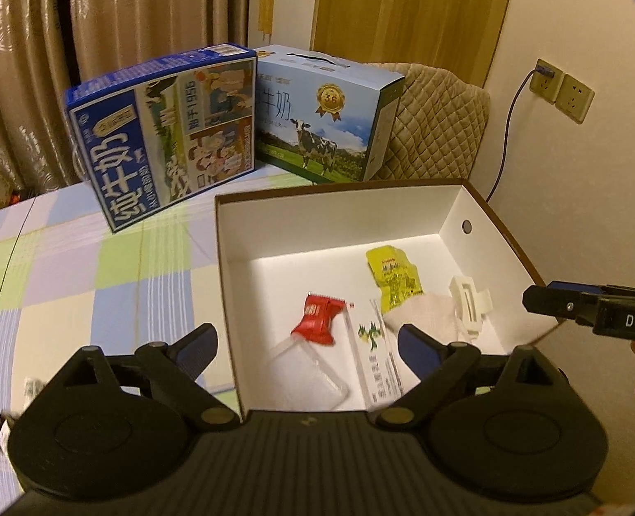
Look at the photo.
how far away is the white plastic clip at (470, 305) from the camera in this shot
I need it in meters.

Roughly 0.371 meters.

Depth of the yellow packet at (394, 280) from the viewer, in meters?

Roughly 0.395 meters.

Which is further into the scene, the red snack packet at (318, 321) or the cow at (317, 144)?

The cow.

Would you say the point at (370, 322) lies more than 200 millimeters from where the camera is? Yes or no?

Yes.

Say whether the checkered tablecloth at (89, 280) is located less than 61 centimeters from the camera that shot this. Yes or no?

Yes.

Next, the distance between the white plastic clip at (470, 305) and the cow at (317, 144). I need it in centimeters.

Roughly 33.9 centimeters.

